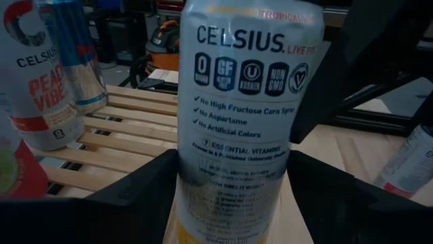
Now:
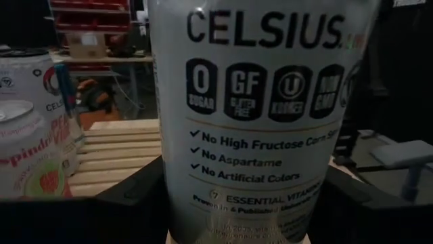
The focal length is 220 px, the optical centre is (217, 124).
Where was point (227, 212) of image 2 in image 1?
moved
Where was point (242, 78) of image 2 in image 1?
moved
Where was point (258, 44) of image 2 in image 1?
moved
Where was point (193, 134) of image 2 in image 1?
moved
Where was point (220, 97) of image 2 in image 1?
moved
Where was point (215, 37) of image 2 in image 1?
moved
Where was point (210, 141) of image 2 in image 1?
moved
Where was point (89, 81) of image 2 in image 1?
[172, 22]
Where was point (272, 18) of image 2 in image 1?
moved
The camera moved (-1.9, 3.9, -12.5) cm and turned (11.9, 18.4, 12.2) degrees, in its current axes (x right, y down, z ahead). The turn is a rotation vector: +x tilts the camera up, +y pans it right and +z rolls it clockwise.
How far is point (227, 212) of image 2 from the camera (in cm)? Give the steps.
Same point in image 1: it moved, so can't triangulate
Estimated depth: about 6.4 cm
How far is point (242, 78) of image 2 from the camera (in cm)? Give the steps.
Same point in image 1: it moved, so can't triangulate
Estimated depth: about 5.0 cm
